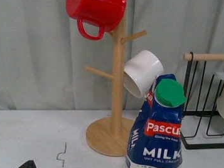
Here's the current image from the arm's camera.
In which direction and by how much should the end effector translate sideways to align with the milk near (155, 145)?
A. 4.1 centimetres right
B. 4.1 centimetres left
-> A
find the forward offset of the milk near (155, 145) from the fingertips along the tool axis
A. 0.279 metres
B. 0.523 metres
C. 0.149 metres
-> C
